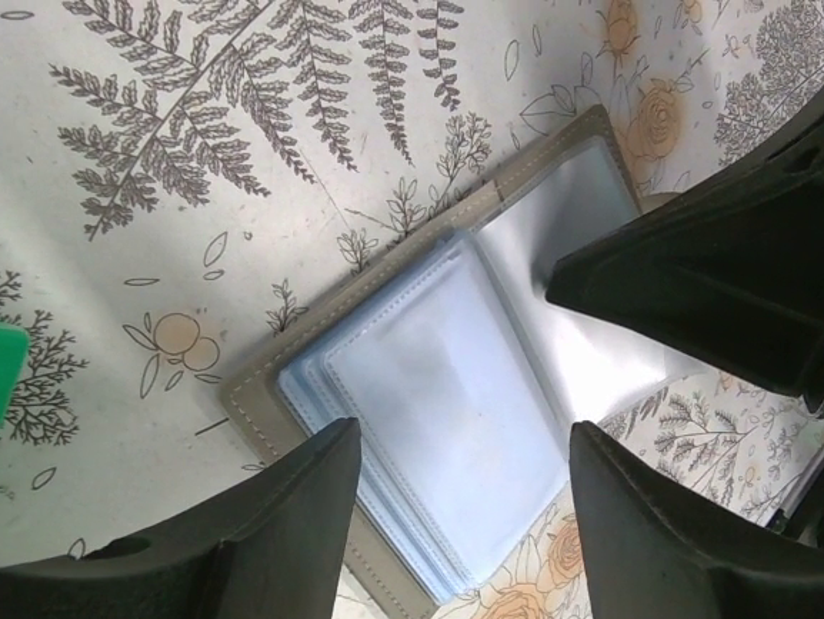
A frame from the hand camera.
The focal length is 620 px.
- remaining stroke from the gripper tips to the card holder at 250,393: 1.0 centimetres.
